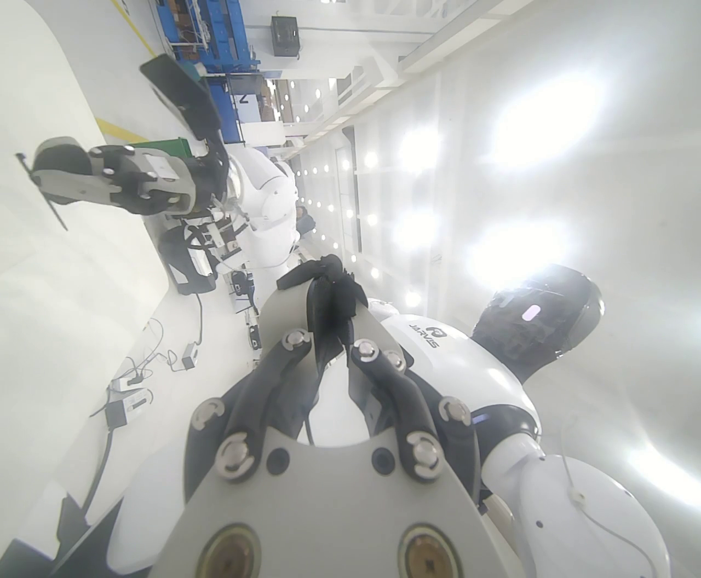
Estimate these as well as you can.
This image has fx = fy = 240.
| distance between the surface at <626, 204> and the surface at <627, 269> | 78 cm |
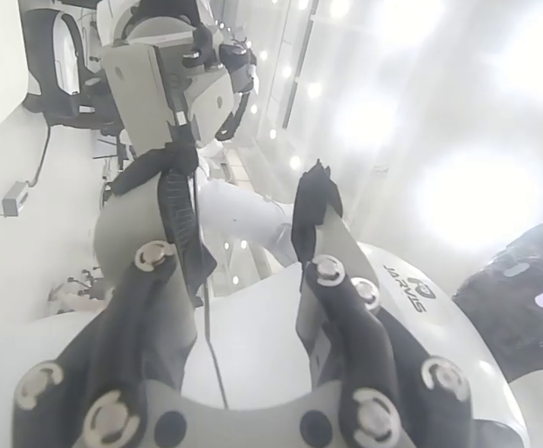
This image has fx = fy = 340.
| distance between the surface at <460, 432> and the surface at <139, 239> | 10 cm |
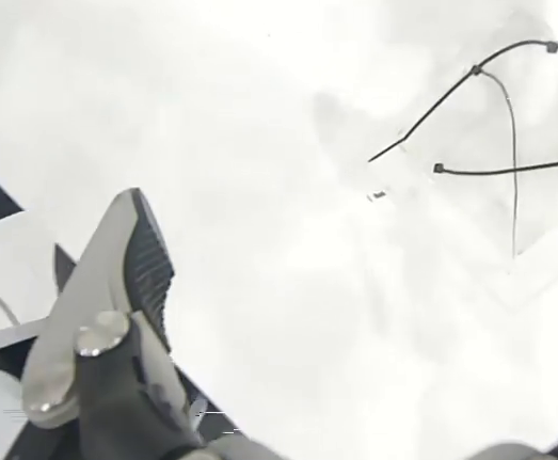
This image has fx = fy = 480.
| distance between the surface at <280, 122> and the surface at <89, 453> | 19 cm |
